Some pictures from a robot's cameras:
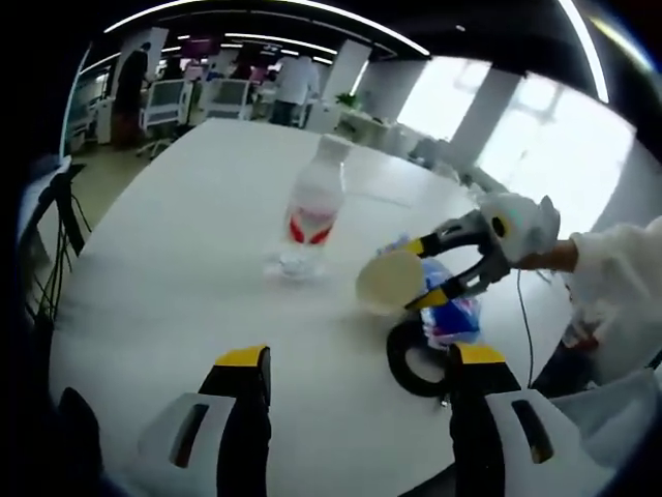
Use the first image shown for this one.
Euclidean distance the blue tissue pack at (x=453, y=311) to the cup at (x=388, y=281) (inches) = 4.9
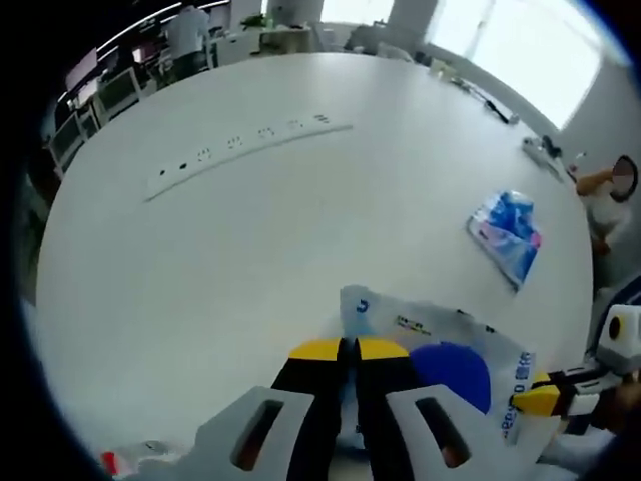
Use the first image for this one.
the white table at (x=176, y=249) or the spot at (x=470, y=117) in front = white table at (x=176, y=249)
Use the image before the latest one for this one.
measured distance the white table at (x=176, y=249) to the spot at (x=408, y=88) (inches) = 195.0
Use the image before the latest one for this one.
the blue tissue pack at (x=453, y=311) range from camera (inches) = 10.7
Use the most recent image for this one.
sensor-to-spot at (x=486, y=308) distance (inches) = 6.6
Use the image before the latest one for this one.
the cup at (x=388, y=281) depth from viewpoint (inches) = 8.6
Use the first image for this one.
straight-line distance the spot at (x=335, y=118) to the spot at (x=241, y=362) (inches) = 126.0
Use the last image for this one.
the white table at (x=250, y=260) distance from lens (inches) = 6.2
